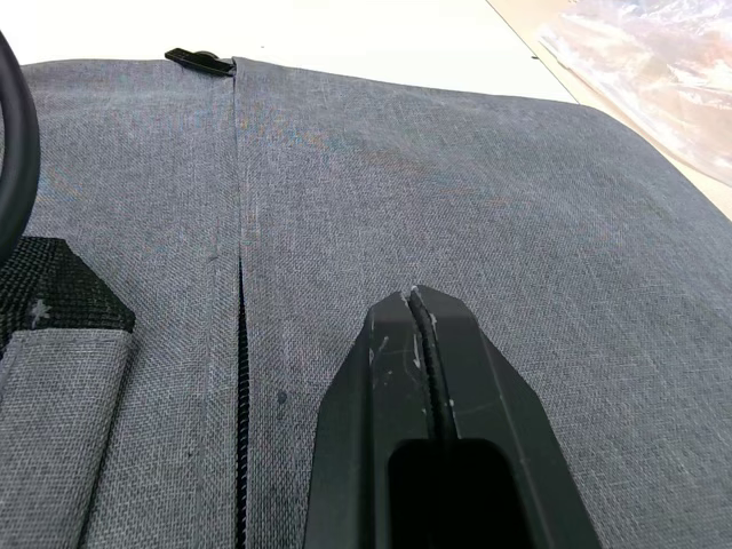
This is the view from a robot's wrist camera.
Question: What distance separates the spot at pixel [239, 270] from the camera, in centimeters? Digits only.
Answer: 10.7

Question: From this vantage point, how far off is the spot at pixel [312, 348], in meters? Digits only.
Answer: 0.096

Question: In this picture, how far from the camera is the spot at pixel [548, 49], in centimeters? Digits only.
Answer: 29.4

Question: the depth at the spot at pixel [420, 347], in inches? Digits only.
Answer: 2.7

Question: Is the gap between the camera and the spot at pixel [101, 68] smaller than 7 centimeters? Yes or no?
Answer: No.

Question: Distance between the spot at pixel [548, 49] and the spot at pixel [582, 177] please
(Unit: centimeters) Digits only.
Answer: 17.9

